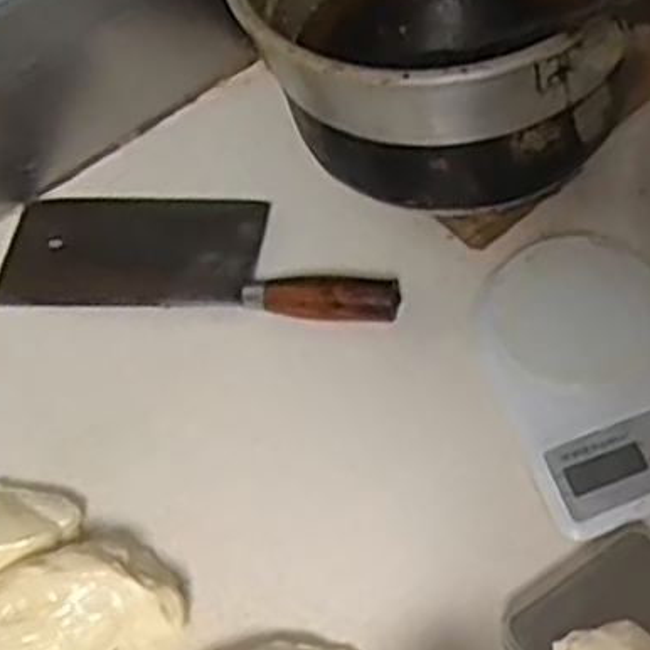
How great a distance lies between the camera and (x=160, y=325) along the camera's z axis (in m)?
0.723

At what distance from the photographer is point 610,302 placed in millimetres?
652

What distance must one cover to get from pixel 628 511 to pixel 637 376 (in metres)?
0.091

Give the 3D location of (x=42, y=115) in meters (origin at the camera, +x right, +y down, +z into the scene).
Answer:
(-0.206, -0.154, 0.794)

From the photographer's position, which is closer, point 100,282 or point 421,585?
point 421,585

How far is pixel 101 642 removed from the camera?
1.914 ft

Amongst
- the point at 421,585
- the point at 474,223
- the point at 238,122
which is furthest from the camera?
the point at 238,122

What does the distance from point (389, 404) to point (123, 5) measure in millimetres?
358

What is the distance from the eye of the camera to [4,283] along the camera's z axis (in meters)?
0.763

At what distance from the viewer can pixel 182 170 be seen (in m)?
0.798

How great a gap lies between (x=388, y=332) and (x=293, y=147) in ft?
0.590

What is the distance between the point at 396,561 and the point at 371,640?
0.052 m

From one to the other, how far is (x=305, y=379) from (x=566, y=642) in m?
0.263

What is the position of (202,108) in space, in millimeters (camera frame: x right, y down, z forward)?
(-95, -172, 842)

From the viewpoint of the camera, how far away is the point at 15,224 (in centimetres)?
80.2

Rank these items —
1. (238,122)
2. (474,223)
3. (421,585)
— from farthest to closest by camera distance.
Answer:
(238,122) → (474,223) → (421,585)

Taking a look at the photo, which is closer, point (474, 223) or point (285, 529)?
point (285, 529)

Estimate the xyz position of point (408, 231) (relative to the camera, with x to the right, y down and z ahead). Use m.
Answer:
(0.062, -0.068, 0.738)

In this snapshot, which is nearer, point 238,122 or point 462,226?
point 462,226

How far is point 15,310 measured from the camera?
2.448 ft

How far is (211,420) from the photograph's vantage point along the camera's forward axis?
2.253 feet

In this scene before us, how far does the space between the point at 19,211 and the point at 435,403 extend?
36.4 centimetres

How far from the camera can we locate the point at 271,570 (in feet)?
2.035
